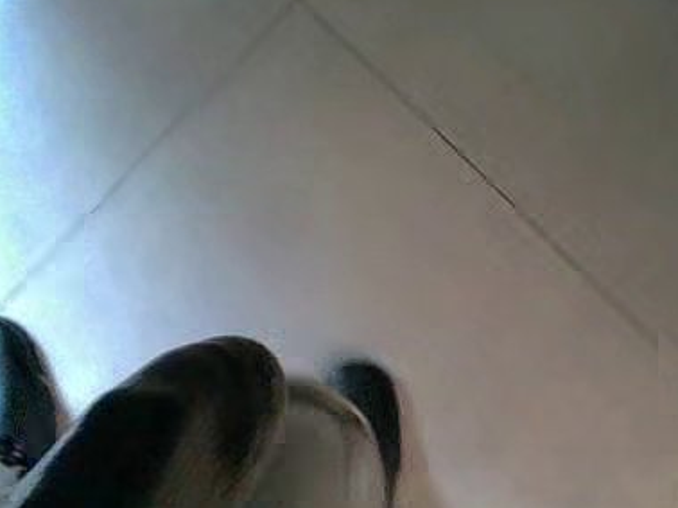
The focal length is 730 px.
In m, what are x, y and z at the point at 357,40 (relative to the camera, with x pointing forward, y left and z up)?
(0.644, -0.018, 0.184)

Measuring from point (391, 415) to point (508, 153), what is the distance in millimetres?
247

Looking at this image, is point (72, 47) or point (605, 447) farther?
point (72, 47)

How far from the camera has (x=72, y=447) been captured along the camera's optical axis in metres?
0.07

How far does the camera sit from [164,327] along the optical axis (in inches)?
25.74

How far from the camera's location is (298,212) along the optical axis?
64.2 cm

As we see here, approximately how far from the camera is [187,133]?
0.66m

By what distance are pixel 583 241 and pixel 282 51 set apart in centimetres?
30.9

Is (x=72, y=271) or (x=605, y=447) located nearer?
(x=605, y=447)

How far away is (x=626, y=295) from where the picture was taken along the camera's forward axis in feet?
1.97

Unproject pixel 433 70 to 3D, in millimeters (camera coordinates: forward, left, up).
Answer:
(633, -82, 158)

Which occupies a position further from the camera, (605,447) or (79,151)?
(79,151)

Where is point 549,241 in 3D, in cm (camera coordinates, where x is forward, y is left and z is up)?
(61.2, -18.1, 1.1)

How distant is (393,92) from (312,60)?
7.6cm

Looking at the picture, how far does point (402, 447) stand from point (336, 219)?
0.676ft

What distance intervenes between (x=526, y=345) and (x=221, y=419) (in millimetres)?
560

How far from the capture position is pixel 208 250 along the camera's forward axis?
65.1 centimetres

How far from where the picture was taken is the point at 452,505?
61.6cm

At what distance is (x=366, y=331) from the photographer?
630 millimetres

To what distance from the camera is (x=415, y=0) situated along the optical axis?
63.8cm

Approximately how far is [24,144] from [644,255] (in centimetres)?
54.4
